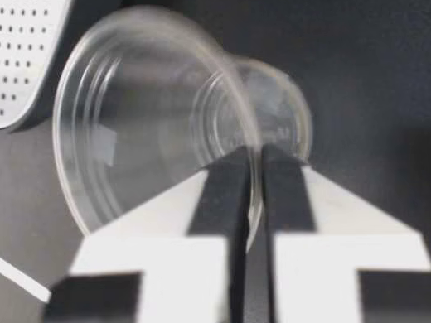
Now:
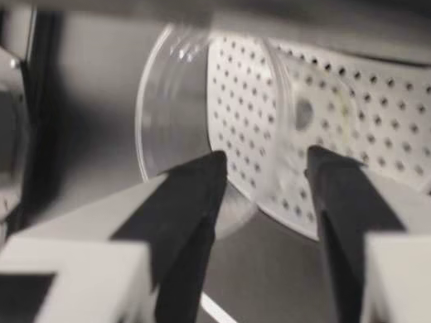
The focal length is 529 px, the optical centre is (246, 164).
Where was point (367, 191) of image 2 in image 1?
on the gripper
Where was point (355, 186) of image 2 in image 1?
on the gripper
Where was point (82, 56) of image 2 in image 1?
out of view
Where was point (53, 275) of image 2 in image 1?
on the gripper
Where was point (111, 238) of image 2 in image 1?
on the gripper
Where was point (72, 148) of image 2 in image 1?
out of view
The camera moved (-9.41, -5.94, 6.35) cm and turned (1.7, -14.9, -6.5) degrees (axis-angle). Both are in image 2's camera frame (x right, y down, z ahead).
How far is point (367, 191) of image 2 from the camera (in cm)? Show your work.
Same point in image 1: it moves with the camera, so can't triangulate
Estimated depth ≈ 8.8 cm
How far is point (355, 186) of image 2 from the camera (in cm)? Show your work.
Same point in image 1: it moves with the camera, so can't triangulate
Estimated depth ≈ 9.1 cm
